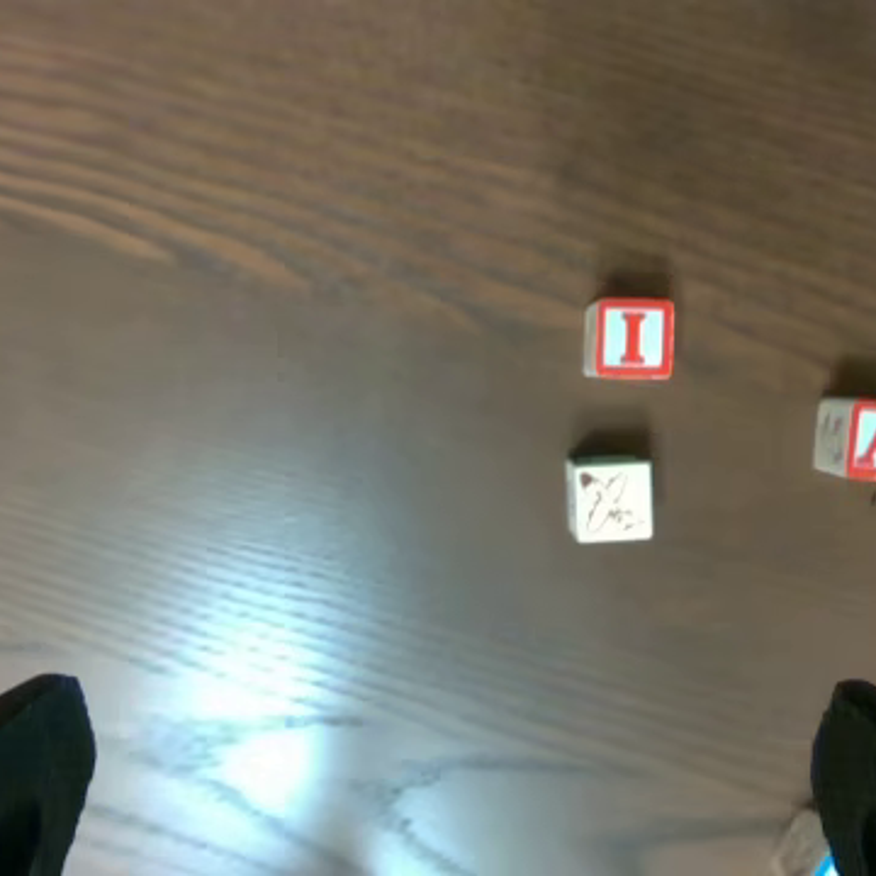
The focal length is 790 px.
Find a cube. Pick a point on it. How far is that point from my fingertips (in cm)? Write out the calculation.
Where the fingertips would meet: at (438, 718), depth ≈ 9.5 cm
Cube: at (869, 436), depth ≈ 30.7 cm
Ahead = object depth - fingertip depth = 30.7 - 9.5 = 21.2 cm
Right of the fingertips ≈ 16.6 cm
Down from the fingertips ≈ -3.4 cm
Distance = sqrt(ahead^2 + right^2 + down^2) = sqrt(21.2^2 + 16.6^2 + (-3.4)^2) = 27.1 cm
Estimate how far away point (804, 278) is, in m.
0.331
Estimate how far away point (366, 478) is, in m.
0.344
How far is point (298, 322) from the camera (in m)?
0.338
